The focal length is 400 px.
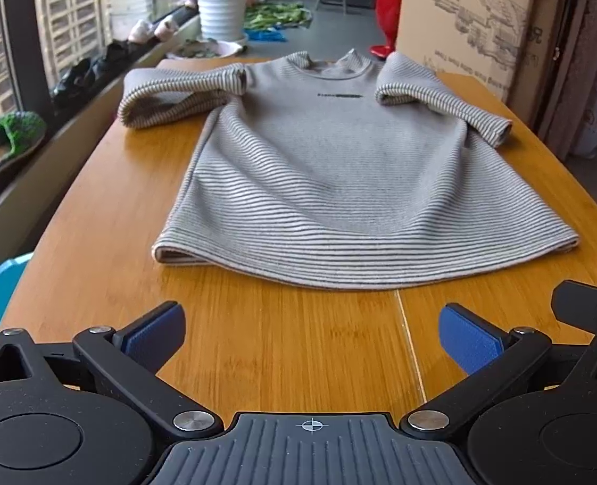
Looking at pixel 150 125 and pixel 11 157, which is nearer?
pixel 150 125

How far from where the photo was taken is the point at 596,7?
920 millimetres

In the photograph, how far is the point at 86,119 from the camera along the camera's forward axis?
1.100 metres

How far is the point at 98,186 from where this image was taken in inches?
12.78

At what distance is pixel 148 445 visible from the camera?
0.054 m

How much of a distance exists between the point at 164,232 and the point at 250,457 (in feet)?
0.721

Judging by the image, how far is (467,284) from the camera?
26.3 centimetres

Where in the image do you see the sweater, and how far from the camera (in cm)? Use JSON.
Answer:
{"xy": [337, 183], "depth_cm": 33.1}

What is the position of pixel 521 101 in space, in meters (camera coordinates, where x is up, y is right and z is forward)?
(0.344, 0.557, 0.838)

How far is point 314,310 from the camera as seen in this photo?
0.245 meters

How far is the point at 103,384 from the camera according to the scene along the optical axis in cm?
7.7

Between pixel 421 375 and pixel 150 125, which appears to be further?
pixel 150 125

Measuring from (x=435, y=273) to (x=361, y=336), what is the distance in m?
0.074

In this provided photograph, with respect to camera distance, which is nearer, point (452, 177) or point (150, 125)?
point (452, 177)

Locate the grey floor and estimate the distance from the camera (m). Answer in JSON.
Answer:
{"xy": [342, 29], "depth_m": 2.648}

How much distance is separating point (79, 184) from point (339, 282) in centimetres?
25.0

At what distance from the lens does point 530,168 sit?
1.272ft

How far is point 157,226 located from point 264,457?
263mm

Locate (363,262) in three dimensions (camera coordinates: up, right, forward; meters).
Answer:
(-0.014, 0.043, 0.267)
